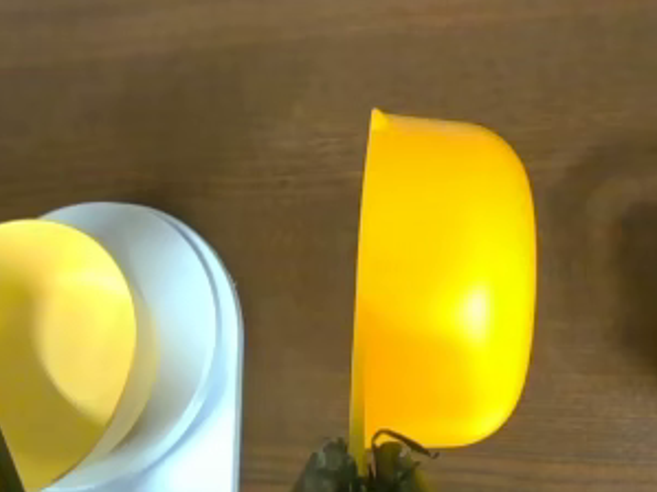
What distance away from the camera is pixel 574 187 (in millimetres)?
368

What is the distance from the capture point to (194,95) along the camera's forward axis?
435 millimetres

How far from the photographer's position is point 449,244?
0.100 meters

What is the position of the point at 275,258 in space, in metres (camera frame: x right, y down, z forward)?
(-0.028, 0.006, 0.391)

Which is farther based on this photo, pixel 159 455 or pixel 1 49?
pixel 1 49

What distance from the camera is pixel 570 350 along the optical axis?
344 millimetres

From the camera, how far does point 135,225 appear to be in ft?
1.219

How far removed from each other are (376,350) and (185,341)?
25.9 centimetres

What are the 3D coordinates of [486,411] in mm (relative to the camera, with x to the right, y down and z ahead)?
(23, 24, 104)

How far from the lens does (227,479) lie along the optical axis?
339mm

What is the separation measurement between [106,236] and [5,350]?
0.073m

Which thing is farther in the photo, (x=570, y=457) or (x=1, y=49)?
(x=1, y=49)

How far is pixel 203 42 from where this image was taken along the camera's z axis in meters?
0.446

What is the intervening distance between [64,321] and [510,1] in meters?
0.303

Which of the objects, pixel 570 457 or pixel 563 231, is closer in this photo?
pixel 570 457

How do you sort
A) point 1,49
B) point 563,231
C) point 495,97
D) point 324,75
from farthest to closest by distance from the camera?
point 1,49 > point 324,75 > point 495,97 > point 563,231

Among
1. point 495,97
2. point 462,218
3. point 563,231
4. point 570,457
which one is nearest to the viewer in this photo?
point 462,218

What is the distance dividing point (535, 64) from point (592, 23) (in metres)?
0.042

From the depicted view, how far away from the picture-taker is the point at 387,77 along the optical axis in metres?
0.411

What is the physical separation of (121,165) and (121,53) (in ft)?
0.261

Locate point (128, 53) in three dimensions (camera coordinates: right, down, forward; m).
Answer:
(-0.126, -0.122, 0.455)

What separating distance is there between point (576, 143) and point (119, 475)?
0.926ft

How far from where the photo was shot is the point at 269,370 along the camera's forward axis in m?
0.372
